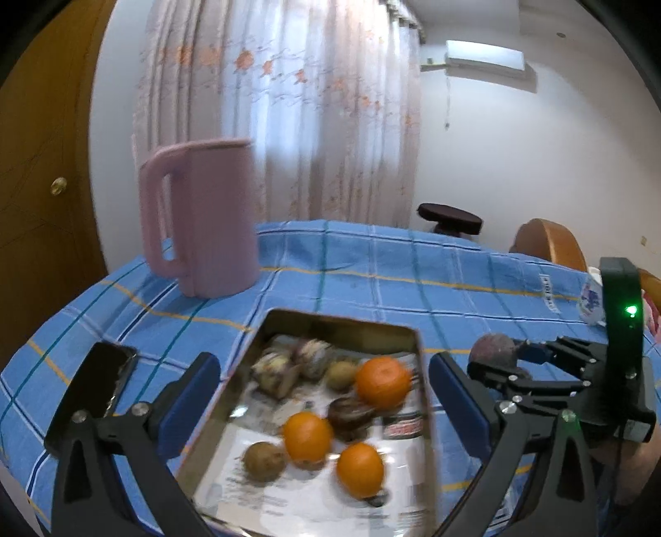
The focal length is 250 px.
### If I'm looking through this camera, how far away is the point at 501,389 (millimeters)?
137 mm

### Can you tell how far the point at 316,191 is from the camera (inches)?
53.8 in

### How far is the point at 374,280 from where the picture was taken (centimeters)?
39.2 cm

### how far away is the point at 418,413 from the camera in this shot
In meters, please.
0.180 m

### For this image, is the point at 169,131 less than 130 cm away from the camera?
yes

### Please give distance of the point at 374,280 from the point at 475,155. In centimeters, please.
242.4 cm

